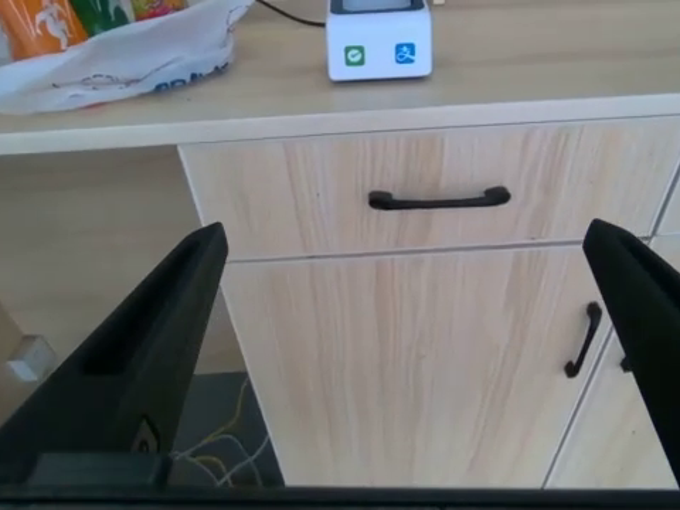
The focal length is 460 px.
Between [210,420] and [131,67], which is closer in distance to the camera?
[131,67]

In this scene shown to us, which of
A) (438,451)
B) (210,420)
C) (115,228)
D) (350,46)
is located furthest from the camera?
(210,420)

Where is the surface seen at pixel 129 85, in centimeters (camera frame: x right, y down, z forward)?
(-18.2, -14.8, 41.9)

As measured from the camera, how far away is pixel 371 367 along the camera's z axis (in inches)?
23.76

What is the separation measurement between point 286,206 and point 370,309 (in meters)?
0.171

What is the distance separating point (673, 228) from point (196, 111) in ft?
1.630

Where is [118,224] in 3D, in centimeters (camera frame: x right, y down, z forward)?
(-46.1, -6.4, 101.3)

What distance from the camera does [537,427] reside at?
73.1cm

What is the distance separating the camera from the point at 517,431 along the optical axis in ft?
2.415

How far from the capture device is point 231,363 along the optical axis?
1298 millimetres

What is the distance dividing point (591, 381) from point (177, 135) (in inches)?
24.73

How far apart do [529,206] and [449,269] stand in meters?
0.108

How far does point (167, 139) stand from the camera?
393 millimetres

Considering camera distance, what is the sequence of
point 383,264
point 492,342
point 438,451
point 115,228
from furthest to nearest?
point 115,228, point 438,451, point 492,342, point 383,264

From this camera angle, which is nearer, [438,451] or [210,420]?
[438,451]

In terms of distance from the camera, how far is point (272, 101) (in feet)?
1.372

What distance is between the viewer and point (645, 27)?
0.512 meters

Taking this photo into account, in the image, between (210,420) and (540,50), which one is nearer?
(540,50)

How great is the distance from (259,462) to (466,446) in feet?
1.997

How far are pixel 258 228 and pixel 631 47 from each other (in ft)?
1.423

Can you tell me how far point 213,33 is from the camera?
46.5 cm

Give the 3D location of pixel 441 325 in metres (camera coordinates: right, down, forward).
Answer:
(0.126, 0.086, 0.564)

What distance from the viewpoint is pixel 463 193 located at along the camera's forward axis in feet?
1.416
